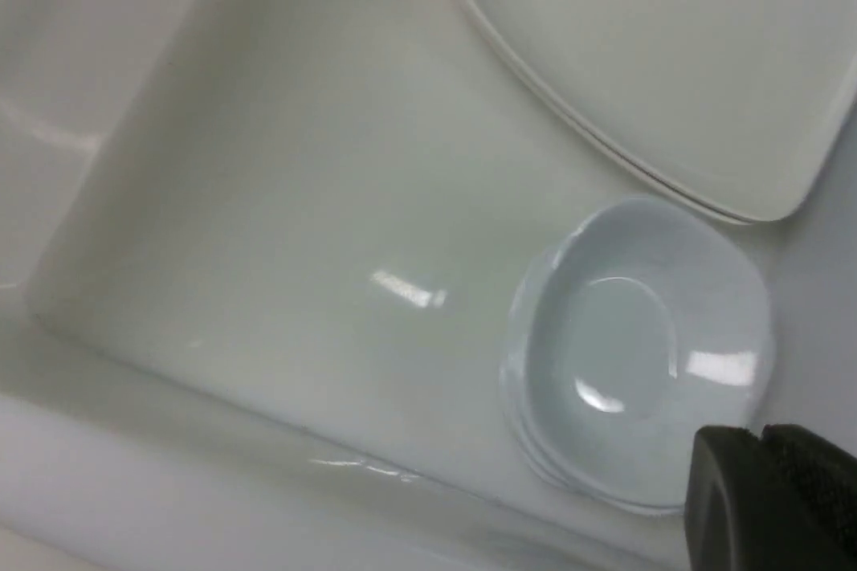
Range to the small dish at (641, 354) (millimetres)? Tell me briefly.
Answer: Seen from the camera, the small dish at (641, 354) lies at a depth of 361 mm.
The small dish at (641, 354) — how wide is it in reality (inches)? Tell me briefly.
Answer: To fit around the small dish at (641, 354), the fingers should spread 5.0 in.
